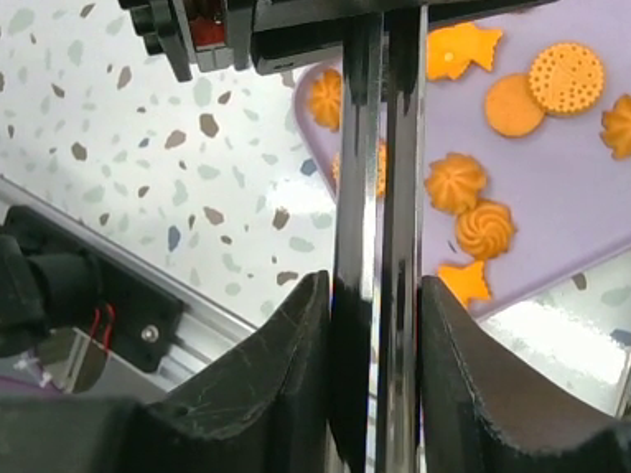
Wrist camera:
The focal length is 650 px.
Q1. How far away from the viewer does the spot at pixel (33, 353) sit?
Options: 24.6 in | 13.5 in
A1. 24.6 in

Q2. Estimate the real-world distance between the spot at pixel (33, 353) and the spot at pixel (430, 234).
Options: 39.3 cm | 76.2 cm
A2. 39.3 cm

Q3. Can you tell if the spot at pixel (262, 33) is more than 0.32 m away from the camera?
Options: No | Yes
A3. No

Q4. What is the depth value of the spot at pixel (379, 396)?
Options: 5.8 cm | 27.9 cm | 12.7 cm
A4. 12.7 cm

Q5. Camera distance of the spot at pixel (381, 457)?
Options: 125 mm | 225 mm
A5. 125 mm

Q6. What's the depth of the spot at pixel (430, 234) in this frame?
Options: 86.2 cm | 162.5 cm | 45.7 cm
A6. 45.7 cm

